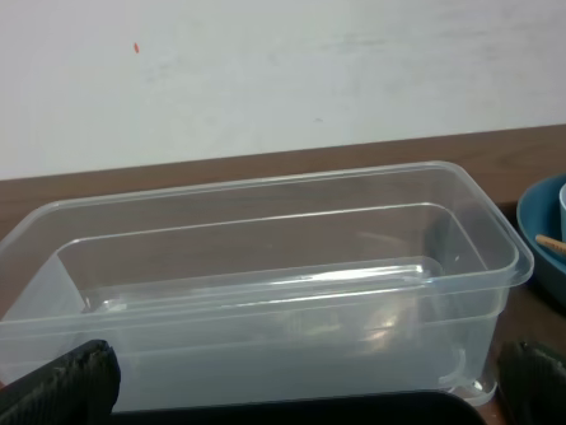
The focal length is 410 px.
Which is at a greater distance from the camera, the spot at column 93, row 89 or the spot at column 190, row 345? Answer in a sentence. Comparing the spot at column 93, row 89 with the spot at column 190, row 345, the object at greater depth is the spot at column 93, row 89.
